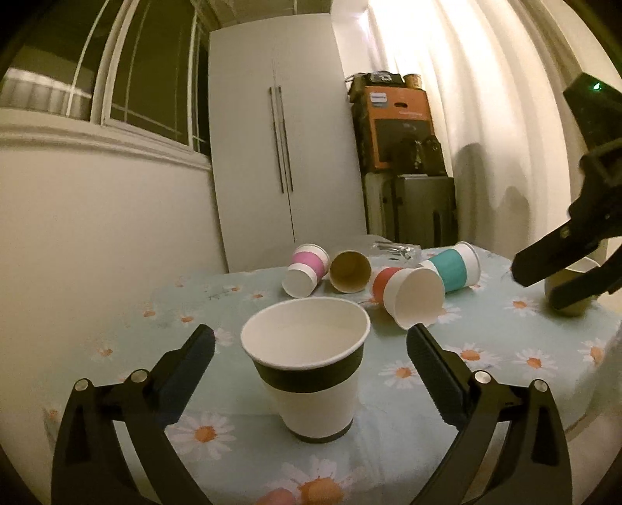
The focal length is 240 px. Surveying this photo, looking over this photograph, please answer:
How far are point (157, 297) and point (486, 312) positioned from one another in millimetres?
619

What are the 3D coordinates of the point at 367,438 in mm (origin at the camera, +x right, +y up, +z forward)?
(39, -126, 133)

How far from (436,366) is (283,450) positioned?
0.413 ft

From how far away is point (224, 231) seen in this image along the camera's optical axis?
1.59 metres

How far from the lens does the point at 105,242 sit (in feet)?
1.82

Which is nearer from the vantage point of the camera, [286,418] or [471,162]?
[286,418]

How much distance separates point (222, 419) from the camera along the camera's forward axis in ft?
0.52

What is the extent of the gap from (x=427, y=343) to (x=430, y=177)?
46.67 inches

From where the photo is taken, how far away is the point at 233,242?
1606mm

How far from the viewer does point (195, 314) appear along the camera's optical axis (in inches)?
14.44

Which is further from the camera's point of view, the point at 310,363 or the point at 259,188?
the point at 259,188

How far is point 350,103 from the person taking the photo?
1403mm

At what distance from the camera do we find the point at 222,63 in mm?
1265

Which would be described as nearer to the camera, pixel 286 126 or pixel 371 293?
pixel 371 293

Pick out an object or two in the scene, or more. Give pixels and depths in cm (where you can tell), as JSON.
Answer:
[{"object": "black band", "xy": [311, 368]}, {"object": "daisy tablecloth", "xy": [485, 349], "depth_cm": 18.9}, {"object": "white cupboard", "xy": [280, 143], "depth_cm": 145.4}]

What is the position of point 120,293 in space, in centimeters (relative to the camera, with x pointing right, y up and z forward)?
(-63.8, -10.8, 60.5)

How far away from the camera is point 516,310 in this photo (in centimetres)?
23.4

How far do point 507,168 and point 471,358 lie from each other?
0.98m
